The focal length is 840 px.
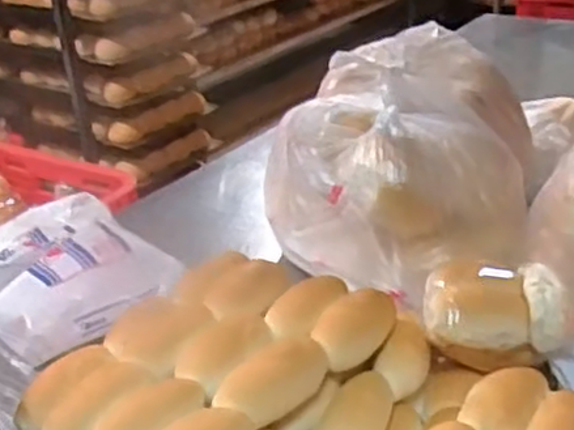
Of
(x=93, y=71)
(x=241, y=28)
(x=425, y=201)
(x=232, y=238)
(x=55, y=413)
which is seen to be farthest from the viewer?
(x=241, y=28)

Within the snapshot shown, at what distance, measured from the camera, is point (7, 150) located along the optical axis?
1.285m

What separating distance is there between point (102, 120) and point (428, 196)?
132.6cm

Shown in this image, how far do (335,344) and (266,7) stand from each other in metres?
2.284

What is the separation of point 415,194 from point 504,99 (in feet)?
0.927

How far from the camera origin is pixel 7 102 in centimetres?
201.4

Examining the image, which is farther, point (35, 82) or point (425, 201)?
point (35, 82)

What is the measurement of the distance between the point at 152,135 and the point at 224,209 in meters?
0.962

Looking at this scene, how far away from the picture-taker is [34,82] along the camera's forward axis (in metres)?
1.983

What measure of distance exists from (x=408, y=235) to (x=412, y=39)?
0.305m

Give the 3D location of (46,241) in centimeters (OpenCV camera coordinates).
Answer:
(-25.4, 2.8, 88.4)

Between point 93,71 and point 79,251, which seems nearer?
point 79,251

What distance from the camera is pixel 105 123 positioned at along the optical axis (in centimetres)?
191.7

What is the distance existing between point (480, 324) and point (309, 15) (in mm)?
2417

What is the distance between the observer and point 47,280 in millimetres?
812

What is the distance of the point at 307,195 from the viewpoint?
2.554 ft

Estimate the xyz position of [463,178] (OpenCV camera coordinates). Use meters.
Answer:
(0.150, -0.031, 0.724)

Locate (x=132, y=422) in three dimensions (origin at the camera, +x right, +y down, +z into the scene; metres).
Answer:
(-0.101, 0.136, 0.549)

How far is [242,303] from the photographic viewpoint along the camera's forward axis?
650mm

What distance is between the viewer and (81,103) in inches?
75.02

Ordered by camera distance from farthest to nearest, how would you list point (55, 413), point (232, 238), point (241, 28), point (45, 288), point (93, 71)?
point (241, 28), point (93, 71), point (232, 238), point (45, 288), point (55, 413)

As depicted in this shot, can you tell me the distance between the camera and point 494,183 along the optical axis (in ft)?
2.407

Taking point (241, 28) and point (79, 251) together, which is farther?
point (241, 28)
